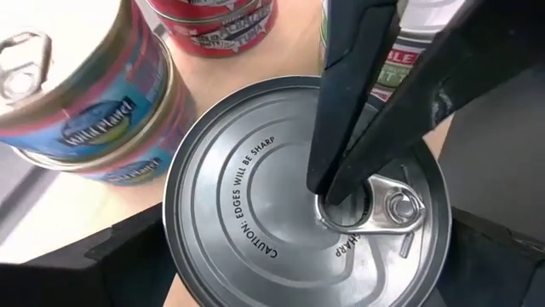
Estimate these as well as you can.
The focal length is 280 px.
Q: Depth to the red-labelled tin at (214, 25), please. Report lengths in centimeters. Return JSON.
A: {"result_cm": 16.1}
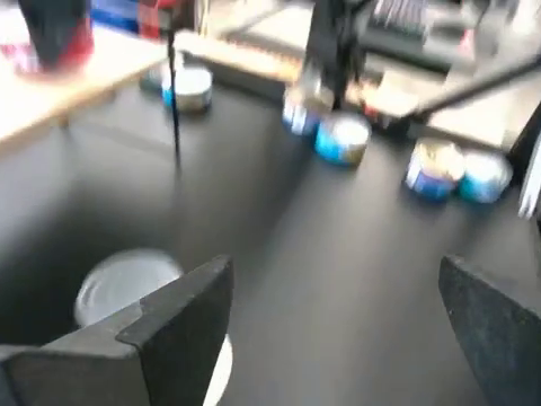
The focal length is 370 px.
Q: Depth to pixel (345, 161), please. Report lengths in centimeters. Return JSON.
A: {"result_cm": 58.4}
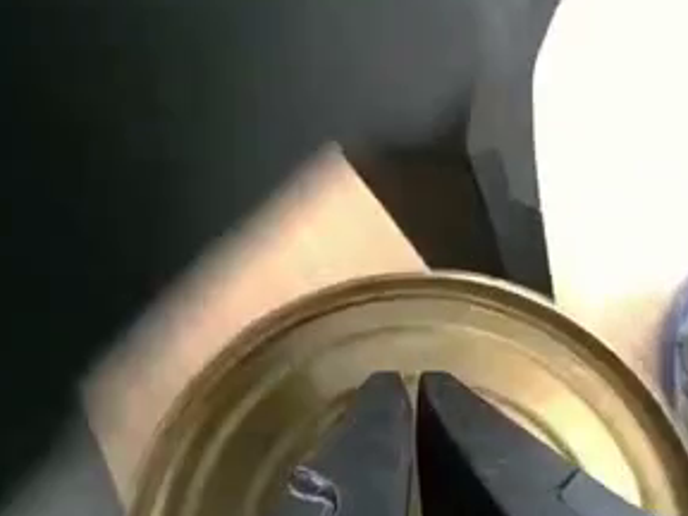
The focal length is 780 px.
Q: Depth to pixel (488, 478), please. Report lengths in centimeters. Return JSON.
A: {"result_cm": 7.3}
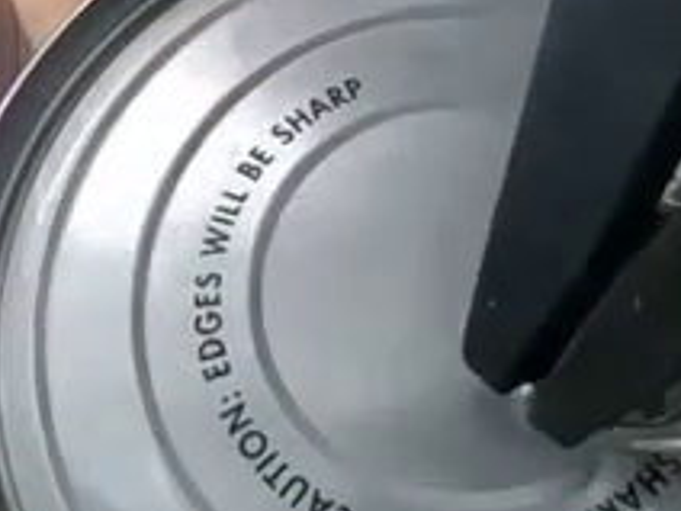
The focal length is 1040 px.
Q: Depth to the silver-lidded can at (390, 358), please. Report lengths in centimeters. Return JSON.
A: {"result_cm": 8.1}
